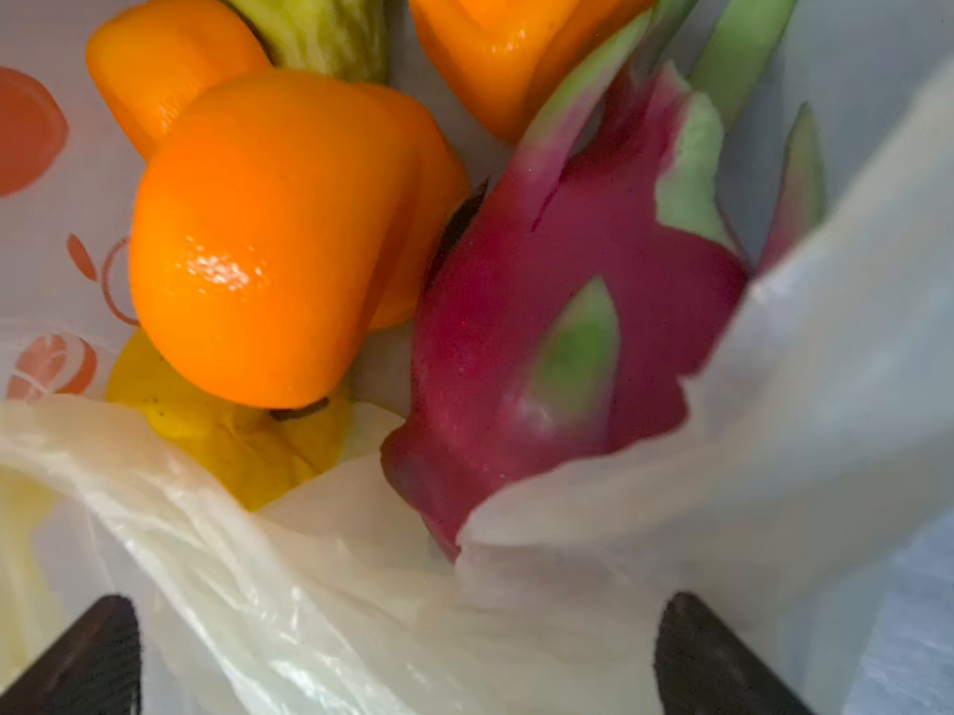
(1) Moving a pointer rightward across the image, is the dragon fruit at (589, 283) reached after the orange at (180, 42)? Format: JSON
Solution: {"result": "yes"}
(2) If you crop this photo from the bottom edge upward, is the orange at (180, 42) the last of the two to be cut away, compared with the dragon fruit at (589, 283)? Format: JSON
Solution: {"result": "yes"}
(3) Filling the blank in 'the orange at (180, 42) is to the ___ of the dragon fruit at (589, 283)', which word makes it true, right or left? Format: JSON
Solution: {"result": "left"}
